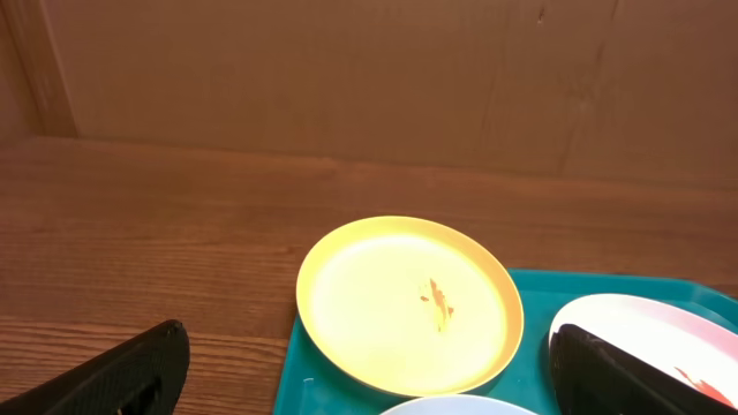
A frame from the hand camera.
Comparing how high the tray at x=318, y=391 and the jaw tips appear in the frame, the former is lower.
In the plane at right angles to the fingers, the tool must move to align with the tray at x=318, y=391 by 3.5 cm to the left and 15.3 cm down.
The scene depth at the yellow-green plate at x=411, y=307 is 31.6 cm.
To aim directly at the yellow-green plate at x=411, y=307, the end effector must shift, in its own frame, down.
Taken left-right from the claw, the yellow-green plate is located 3.5 cm to the right.
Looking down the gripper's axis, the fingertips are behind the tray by 10.3 cm.
